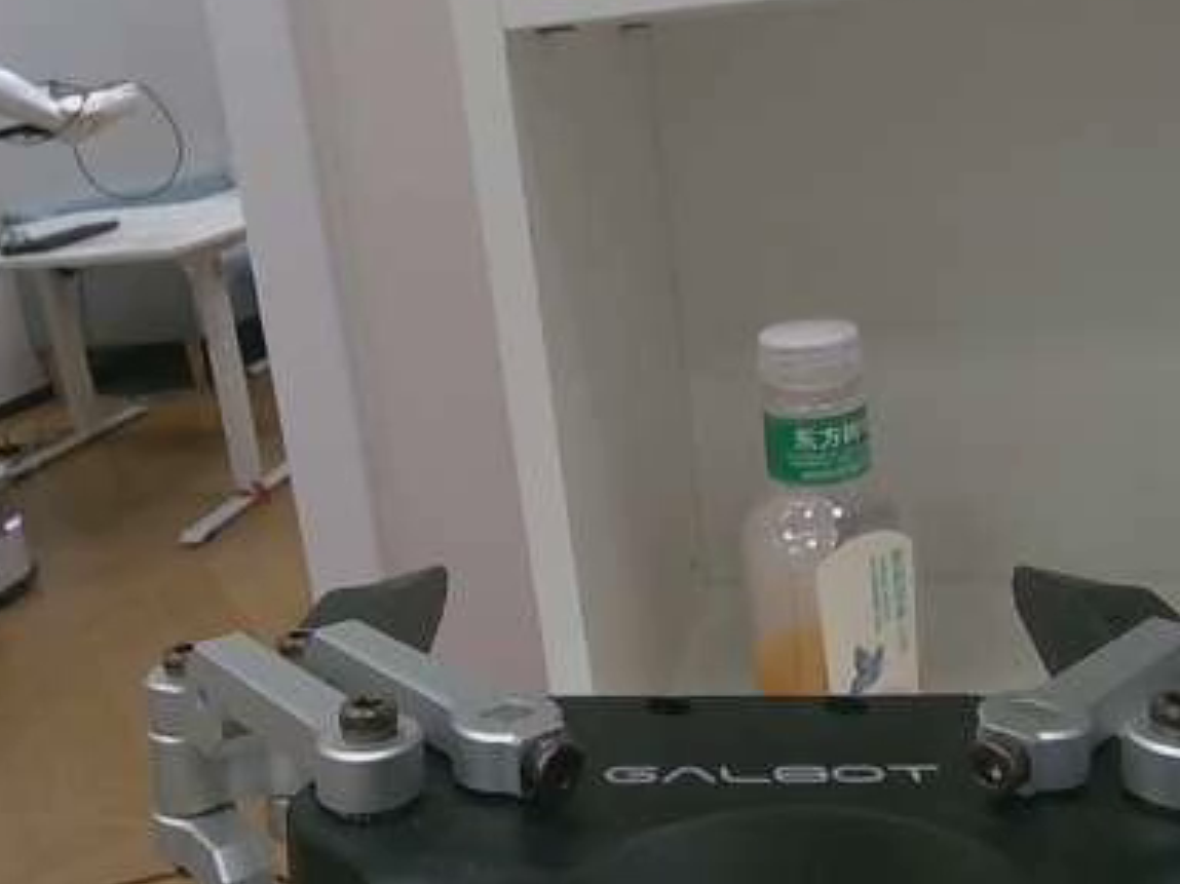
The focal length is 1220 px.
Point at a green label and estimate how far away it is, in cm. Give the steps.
Position in the image: (827, 448)
Opposite edges: (765, 452), (867, 444)
Apparent span = √((867 - 765)² + (452 - 444)²) = 102 px
True span ≈ 3.9 cm
Distance from the camera = focal length · true span / apparent span = 1220 · 3.9 / 102 = 46.6 cm
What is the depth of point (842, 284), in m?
0.67
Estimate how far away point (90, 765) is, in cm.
202.6
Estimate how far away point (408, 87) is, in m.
0.70
